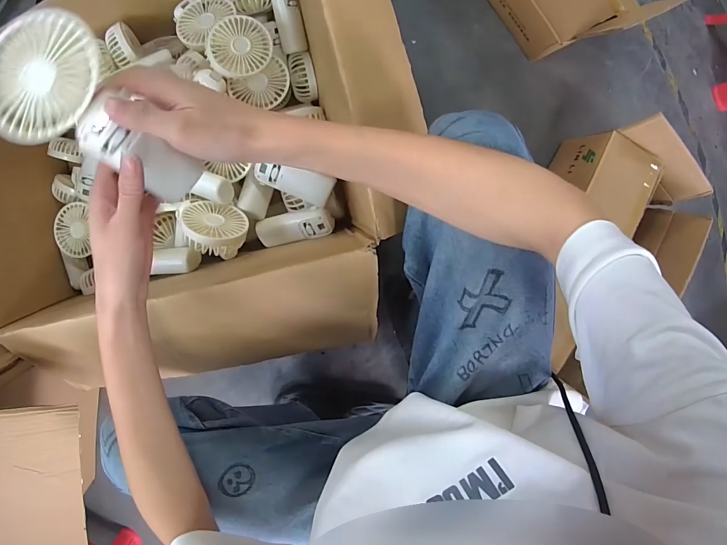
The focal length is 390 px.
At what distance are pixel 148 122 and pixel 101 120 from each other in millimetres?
43

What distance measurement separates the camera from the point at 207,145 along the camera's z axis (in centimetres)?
22.4

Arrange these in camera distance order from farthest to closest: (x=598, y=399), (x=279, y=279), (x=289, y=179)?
1. (x=289, y=179)
2. (x=279, y=279)
3. (x=598, y=399)

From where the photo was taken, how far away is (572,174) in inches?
23.42

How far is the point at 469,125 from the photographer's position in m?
0.312

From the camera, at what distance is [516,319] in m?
0.348

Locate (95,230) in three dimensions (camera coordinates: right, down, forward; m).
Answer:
(-0.194, -0.029, 0.234)

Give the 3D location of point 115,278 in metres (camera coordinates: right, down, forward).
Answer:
(-0.180, 0.005, 0.242)

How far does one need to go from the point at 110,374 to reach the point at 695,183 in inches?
33.02

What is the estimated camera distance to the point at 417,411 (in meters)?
0.340

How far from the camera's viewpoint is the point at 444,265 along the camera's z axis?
0.357 meters

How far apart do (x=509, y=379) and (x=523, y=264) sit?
0.400 ft

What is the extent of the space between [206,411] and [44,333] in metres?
0.231

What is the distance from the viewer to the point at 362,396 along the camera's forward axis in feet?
2.196

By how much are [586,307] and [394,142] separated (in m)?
0.174

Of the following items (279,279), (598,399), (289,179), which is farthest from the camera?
(289,179)

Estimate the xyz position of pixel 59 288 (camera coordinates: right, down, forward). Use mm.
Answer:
(-477, 28, 475)

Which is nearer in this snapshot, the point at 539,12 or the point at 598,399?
the point at 598,399

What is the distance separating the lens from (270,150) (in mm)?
247

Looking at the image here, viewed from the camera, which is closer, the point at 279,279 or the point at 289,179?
the point at 279,279

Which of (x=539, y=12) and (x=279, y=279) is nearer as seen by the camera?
(x=279, y=279)

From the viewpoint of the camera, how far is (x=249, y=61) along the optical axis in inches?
16.73

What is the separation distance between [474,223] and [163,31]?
0.536m
